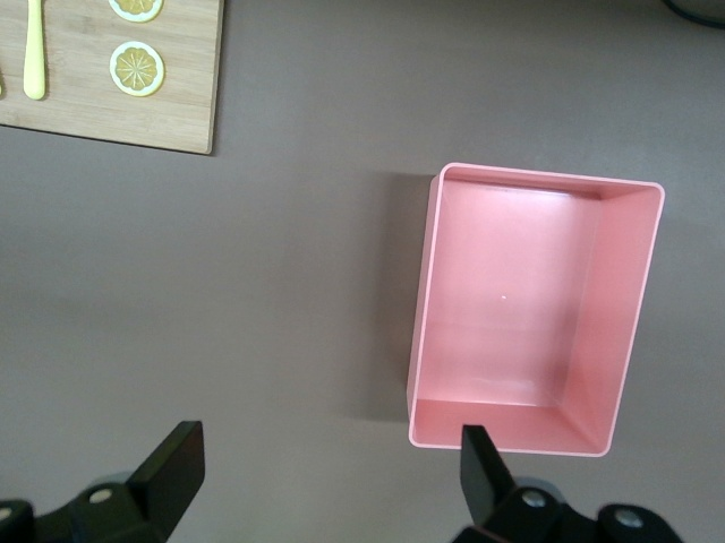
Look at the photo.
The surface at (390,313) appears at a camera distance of 57.6 centimeters.
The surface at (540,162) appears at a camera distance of 54.6 centimeters.
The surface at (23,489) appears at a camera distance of 60.3 centimeters.
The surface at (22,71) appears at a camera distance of 49.1 centimeters.
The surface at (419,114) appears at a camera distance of 53.0 centimeters.
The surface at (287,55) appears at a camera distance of 51.2 centimeters.
